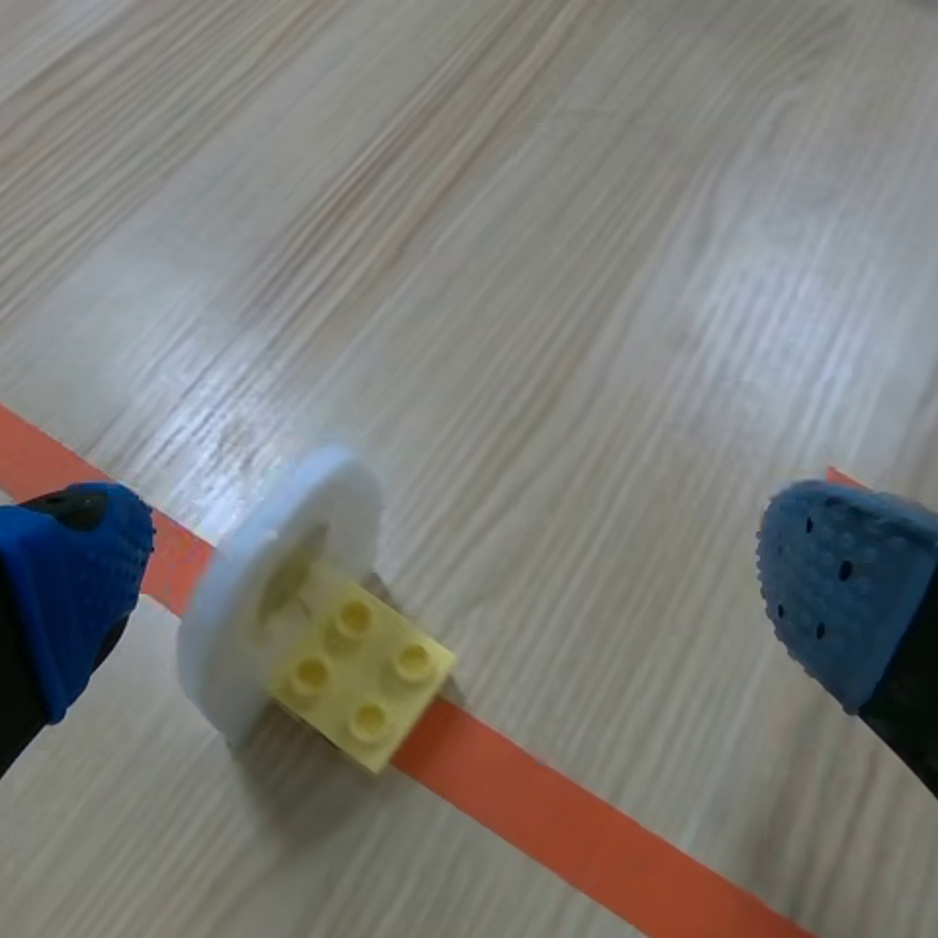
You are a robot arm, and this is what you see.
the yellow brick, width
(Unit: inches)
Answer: 1.4
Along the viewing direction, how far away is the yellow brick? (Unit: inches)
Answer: 7.0
